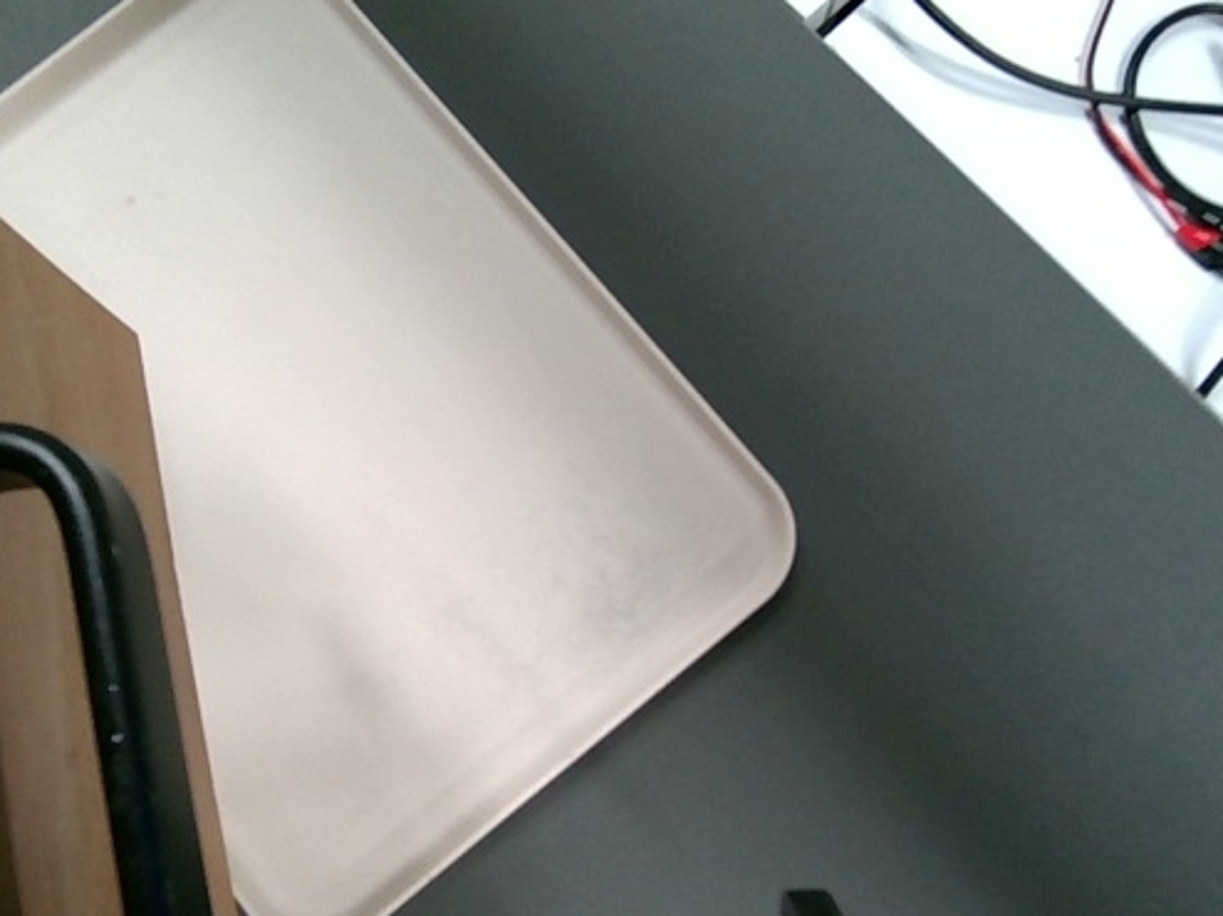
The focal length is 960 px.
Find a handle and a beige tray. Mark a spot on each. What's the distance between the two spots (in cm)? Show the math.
Handle: at (142, 729), depth ~ 12.4 cm
Beige tray: at (439, 481), depth ~ 40.7 cm
Gap in the image plane ~ 6.2 cm
Depth gap = 40.7 - 12.4 = 28.3 cm
Distance = sqrt(gap in the image plane**2 + depth gap**2) = sqrt(6.2**2 + 28.3**2) = 29.0 cm
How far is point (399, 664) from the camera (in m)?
0.399
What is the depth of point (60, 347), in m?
0.213
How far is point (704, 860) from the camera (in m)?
0.384
